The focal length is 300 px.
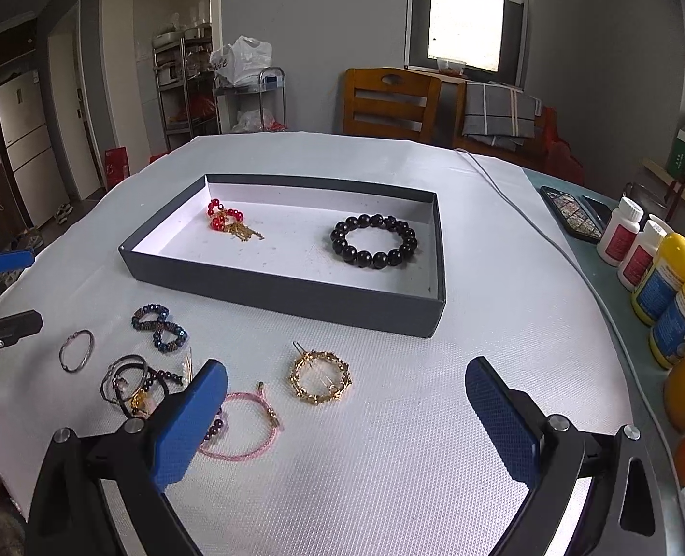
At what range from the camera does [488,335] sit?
0.216 meters

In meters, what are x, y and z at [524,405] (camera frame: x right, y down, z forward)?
(0.055, 0.038, 0.071)

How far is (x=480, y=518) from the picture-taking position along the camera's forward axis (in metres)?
0.114

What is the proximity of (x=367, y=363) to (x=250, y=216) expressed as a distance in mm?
228

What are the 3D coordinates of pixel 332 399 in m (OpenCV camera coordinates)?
(-0.007, 0.077, 0.178)

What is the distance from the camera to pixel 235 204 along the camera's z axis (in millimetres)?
361

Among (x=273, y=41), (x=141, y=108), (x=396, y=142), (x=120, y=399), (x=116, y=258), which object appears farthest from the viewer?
(x=141, y=108)

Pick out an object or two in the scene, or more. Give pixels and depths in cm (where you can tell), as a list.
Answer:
- dark box (293,297): 21.3 cm
- counter (395,447): 15.4 cm
- black bead bracelet (374,245)
- pink cord bracelet (250,427)

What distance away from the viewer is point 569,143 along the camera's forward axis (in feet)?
2.808

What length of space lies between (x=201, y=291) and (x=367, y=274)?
14.8cm

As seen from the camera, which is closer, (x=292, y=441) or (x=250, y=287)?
(x=292, y=441)

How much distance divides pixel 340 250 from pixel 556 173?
3.451 feet

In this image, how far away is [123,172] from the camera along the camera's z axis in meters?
1.709

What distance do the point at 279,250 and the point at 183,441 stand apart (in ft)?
0.760

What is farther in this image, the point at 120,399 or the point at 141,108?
the point at 141,108

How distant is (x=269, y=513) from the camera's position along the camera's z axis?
12.1cm

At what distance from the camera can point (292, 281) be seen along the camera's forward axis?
20.2cm

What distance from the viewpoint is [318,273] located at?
0.864 feet
